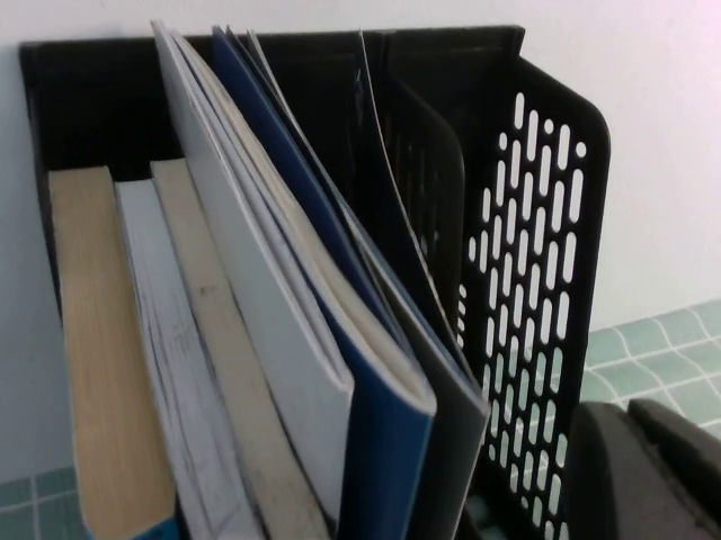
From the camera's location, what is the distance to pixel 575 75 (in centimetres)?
47.9

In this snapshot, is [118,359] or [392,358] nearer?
[392,358]

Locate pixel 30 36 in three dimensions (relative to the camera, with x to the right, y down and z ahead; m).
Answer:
(-0.148, -0.107, 0.308)

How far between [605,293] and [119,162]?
1.643ft

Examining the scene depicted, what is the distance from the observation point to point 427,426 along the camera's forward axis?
14.9cm

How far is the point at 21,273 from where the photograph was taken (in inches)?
14.91

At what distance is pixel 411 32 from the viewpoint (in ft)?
1.189

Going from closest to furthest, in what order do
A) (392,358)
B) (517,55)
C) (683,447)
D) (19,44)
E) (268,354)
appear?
(683,447) → (392,358) → (268,354) → (19,44) → (517,55)

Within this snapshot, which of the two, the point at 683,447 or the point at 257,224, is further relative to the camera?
the point at 257,224

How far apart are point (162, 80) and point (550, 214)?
22.1 centimetres

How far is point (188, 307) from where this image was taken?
227 millimetres

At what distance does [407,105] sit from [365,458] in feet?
0.723

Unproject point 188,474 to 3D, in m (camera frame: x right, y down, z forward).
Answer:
(-0.045, 0.052, 0.180)

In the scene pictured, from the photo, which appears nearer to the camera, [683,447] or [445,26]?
[683,447]

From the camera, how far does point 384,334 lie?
6.45 inches

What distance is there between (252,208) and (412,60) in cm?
20.4

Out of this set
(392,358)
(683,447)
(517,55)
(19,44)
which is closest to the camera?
(683,447)

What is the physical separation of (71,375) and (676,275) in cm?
65.7

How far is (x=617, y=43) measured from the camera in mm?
482

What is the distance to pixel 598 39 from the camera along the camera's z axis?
47.1 centimetres

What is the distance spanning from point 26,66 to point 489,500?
0.401m

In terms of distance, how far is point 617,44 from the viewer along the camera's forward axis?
1.582 ft

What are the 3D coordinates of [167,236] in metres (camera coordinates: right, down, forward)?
(-0.073, -0.015, 0.256)
